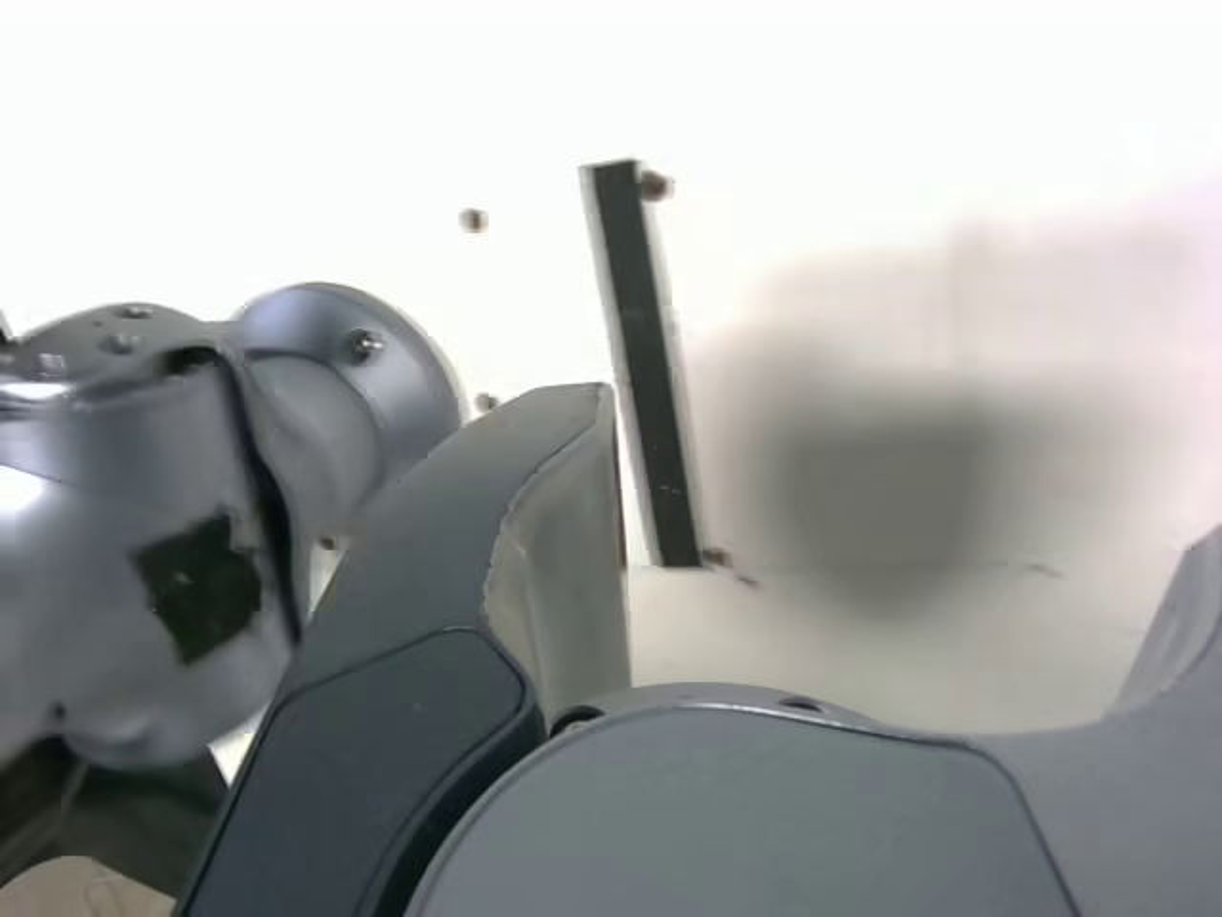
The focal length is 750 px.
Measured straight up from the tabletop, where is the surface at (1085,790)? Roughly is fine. 198 mm
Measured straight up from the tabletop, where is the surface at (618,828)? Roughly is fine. 207 mm
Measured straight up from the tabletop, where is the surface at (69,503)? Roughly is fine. 127 mm
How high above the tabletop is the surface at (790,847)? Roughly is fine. 206 mm
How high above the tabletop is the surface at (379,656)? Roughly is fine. 193 mm
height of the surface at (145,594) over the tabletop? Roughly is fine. 122 mm
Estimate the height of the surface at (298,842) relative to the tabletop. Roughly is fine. 211 mm
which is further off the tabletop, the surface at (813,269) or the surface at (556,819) the surface at (556,819)
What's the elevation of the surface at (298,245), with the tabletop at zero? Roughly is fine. 0 mm
